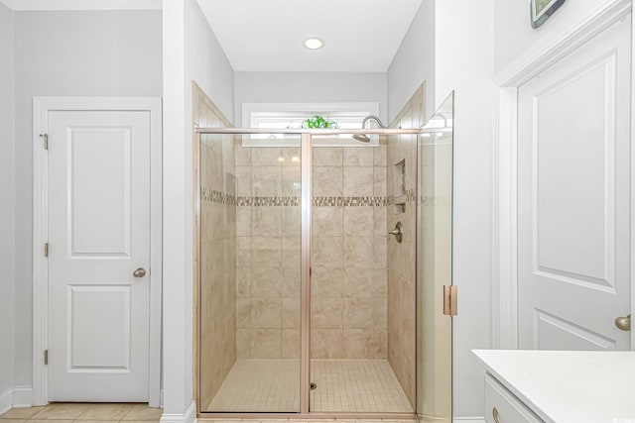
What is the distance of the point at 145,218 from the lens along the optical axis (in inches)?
111

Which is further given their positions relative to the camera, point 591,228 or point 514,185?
point 514,185

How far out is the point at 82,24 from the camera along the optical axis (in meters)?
2.84

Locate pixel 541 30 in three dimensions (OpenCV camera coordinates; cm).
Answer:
(97, -78, 183)

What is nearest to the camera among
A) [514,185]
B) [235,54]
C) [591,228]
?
[591,228]

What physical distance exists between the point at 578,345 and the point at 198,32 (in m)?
2.64

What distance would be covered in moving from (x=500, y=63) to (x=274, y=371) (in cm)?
220

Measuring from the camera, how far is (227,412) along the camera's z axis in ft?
8.59

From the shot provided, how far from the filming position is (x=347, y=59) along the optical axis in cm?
363

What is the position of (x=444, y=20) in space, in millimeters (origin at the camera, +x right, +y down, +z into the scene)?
(699, -1050, 2330)

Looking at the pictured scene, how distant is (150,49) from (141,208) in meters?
1.06

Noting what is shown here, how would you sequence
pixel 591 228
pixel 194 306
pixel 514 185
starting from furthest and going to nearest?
pixel 194 306 → pixel 514 185 → pixel 591 228

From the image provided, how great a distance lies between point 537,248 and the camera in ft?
6.50

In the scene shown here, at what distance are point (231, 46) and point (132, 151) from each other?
1.18 metres

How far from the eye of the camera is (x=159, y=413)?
105 inches

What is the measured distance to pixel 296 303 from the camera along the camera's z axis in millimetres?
2672

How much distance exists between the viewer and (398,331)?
9.02 feet

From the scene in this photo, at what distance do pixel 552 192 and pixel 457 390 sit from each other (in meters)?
1.17

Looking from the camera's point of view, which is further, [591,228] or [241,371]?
[241,371]

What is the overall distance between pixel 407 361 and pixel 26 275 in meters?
2.55

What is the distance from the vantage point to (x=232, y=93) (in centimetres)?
382

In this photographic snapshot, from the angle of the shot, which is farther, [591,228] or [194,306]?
[194,306]

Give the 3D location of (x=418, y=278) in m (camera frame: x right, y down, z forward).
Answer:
(0.60, 0.40, 2.52)
